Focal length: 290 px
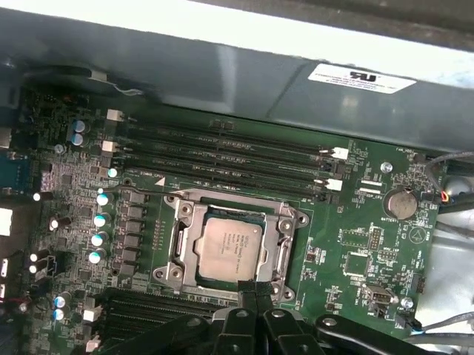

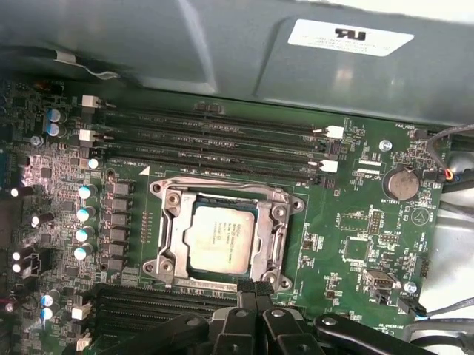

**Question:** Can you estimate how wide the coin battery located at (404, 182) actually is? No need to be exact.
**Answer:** Side to side, the width of the coin battery located at (404, 182) is about 23 millimeters.

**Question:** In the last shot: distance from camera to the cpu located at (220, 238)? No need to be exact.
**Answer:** The z-distance from the camera to the cpu located at (220, 238) is 194 millimeters.

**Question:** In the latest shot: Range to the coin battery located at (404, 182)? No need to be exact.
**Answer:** Seen from the camera, the coin battery located at (404, 182) lies at a depth of 193 millimeters.

